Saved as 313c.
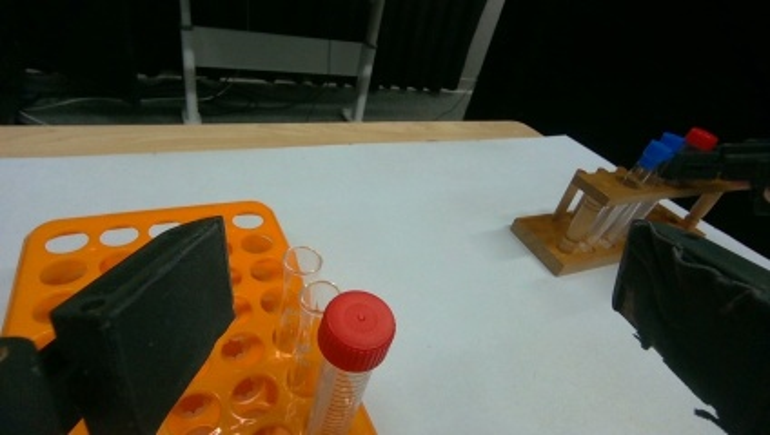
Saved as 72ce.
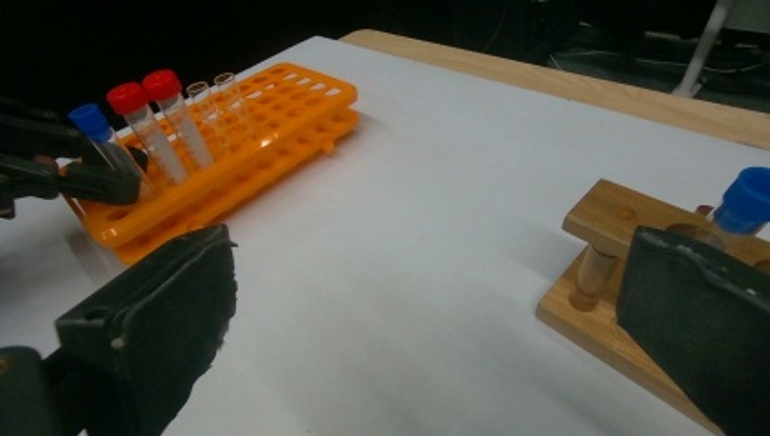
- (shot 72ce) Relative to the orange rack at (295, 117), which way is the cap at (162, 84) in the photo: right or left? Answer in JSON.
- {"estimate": "left"}
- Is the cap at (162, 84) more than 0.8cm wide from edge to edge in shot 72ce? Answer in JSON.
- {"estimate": true}
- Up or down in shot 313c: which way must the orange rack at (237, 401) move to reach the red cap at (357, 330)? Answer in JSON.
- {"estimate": "up"}
